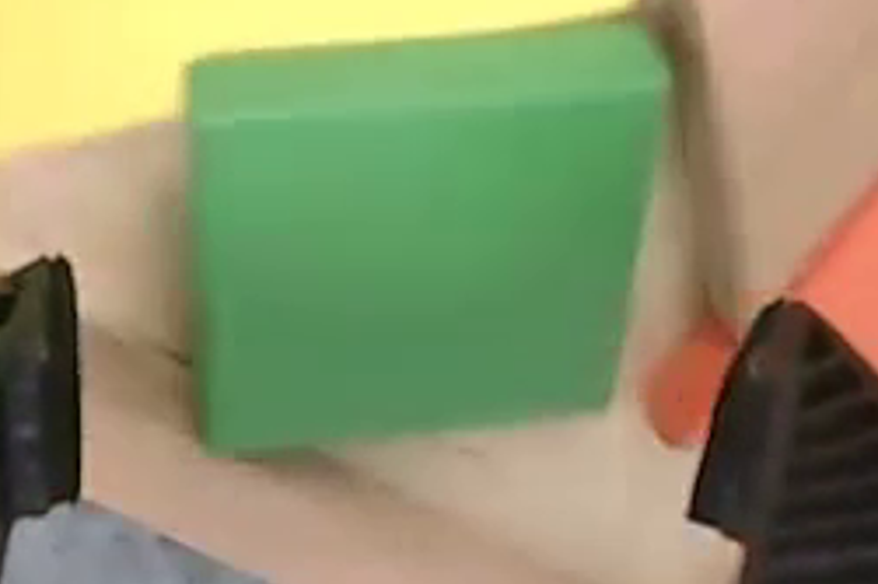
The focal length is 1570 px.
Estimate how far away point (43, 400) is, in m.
0.111
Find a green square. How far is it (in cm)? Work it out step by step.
Position in the image: (428, 222)
Opposite edges: (191, 260), (647, 215)
Size in the image = sqrt((647 - 191)**2 + (260 - 215)**2) = 458 px
Actual size ~ 3.6 cm
Depth = focal length * actual size / size in the image = 1570 * 3.6 / 458 = 12.3 cm
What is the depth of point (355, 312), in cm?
12.6
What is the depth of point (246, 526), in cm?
13.5
